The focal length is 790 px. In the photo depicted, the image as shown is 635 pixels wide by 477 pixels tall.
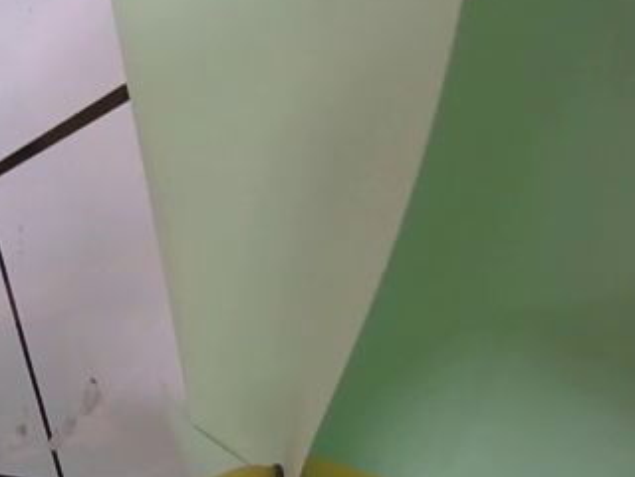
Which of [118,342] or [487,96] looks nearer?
[487,96]

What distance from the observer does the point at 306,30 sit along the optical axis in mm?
132

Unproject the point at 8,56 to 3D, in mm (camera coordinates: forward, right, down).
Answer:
(208, -84, -50)

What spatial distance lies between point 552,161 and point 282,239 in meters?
0.056

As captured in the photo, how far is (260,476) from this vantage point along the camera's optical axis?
0.281ft

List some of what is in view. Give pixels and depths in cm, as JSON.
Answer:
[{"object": "paper", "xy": [310, 92], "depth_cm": 13.4}]

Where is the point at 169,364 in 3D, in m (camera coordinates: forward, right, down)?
(0.185, -0.035, 0.030)

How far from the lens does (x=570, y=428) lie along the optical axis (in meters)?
0.114

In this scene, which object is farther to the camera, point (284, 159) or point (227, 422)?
point (227, 422)

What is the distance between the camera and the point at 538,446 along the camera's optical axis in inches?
4.65

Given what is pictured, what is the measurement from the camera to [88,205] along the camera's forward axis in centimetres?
19.5

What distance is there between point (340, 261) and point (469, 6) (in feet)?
0.161

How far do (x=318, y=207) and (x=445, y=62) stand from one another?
0.119 ft

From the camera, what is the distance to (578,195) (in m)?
0.106

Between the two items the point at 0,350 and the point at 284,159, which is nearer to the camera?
the point at 284,159

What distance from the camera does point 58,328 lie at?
22.1cm

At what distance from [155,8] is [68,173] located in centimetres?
5.9

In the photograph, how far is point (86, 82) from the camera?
184 millimetres
